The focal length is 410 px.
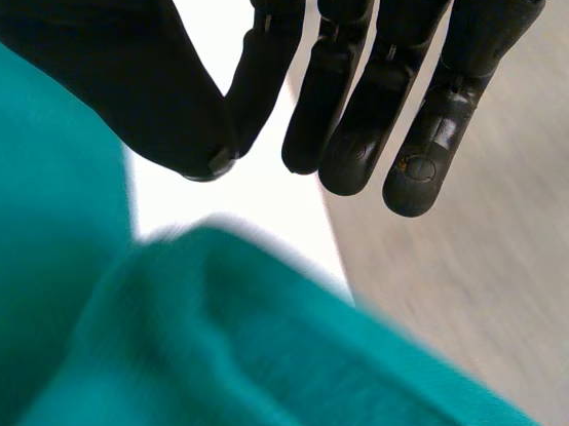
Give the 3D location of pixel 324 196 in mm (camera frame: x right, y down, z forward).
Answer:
(71, -30, 730)

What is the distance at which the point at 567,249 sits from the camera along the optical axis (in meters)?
0.52

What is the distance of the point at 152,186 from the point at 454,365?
18.31 inches

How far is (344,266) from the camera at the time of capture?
675 millimetres

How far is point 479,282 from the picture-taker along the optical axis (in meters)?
0.56

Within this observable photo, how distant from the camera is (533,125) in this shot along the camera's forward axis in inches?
22.77

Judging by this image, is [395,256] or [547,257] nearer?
[547,257]

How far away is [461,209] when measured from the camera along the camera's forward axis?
0.60 metres

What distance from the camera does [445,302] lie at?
58.0 centimetres

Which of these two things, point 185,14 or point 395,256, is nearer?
point 185,14

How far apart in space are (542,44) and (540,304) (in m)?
0.39

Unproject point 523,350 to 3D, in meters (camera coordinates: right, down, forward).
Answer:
(0.305, 0.176, 0.515)

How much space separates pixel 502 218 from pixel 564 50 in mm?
267

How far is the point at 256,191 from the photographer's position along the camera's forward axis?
503 millimetres

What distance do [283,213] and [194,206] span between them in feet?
0.63

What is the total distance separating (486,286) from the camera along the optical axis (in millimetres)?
557

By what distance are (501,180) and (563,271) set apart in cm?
14.6

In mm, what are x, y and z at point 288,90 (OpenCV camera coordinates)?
(7, -249, 819)

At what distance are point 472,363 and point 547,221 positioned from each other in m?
0.22

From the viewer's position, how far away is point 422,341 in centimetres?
58.1

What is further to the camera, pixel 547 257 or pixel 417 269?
pixel 417 269
